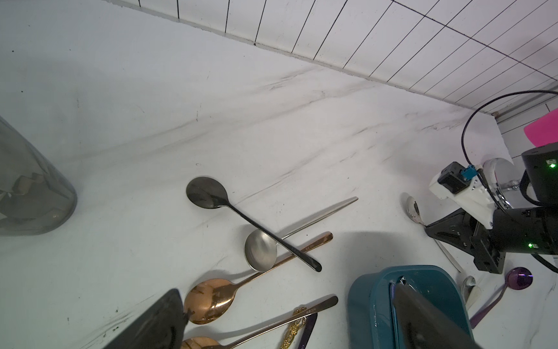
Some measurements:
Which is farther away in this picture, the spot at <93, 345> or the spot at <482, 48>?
The spot at <482, 48>
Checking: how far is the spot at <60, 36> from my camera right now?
288 mm
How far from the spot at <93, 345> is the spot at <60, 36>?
344 mm
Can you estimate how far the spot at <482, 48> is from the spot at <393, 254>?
452 mm
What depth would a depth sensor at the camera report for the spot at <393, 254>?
362 mm
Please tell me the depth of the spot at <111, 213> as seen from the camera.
246 mm
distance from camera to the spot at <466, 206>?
298 mm
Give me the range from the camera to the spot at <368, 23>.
376 mm
